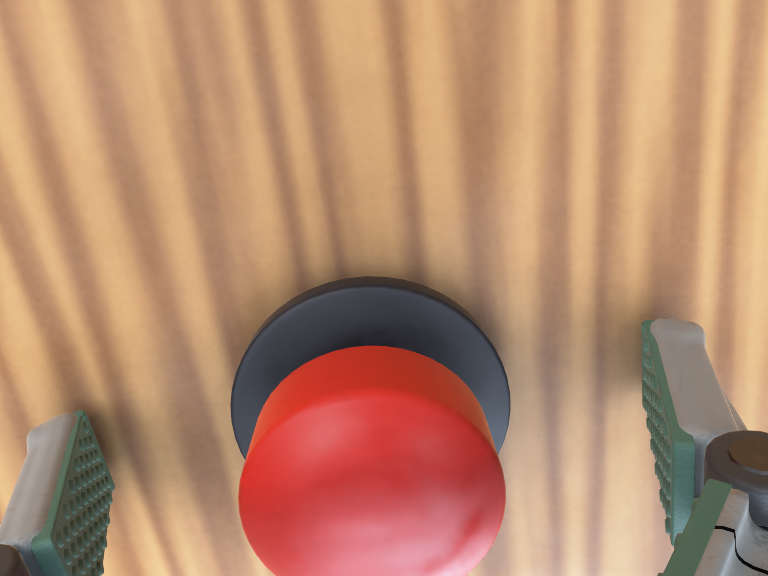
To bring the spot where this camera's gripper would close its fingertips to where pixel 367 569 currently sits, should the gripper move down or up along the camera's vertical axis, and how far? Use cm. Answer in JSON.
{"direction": "down", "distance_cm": 2.3}

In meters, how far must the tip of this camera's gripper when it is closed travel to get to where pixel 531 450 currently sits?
0.049

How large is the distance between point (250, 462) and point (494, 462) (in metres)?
0.045

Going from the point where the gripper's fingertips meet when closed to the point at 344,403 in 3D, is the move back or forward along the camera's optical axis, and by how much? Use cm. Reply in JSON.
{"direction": "back", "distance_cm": 4.8}

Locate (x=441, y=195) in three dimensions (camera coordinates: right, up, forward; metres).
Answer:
(0.013, 0.022, 0.141)

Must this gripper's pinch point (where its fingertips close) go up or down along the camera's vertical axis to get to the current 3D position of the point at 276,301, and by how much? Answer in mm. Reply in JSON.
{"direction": "up", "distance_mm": 27}

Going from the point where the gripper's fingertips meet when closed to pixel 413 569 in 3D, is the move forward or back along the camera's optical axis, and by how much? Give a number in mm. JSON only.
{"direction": "back", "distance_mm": 41}

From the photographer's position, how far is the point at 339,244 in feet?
0.474

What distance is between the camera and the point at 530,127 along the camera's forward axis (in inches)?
5.36

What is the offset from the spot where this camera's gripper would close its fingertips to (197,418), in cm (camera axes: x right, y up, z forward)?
(-4.5, -0.4, 0.5)

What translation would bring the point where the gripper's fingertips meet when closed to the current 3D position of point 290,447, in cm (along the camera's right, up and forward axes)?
(-1.2, 0.2, -4.7)

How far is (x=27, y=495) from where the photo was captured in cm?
12.1

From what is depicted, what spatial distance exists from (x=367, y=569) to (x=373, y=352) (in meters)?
0.041

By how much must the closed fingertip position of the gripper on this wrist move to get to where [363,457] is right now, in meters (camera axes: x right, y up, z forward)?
(0.001, 0.000, -0.049)

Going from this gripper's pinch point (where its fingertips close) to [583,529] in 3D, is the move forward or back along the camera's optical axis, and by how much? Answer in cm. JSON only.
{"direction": "forward", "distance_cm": 2.2}

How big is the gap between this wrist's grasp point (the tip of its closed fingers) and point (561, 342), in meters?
0.052

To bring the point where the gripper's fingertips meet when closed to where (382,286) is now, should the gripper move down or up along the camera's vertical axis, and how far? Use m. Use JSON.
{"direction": "up", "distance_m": 0.030}

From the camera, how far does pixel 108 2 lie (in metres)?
0.125

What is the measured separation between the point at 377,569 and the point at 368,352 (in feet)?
0.134

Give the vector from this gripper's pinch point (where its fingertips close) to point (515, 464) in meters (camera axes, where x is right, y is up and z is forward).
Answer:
(0.041, -0.019, 0.013)
